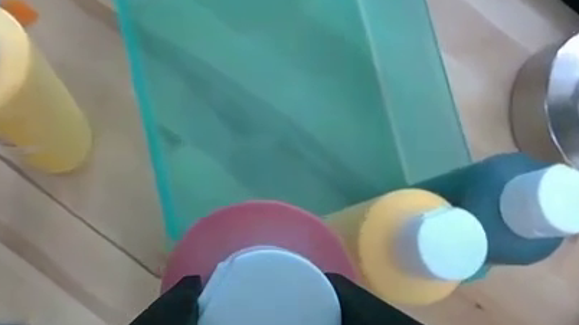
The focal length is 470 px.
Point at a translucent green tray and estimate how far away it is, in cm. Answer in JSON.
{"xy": [280, 79], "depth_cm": 34.2}
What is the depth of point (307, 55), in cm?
34.6
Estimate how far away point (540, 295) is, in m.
0.345
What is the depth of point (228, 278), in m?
0.091
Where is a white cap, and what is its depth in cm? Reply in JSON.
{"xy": [268, 318], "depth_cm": 9.0}
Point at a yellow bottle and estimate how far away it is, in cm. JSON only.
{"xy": [412, 242], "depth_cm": 17.2}
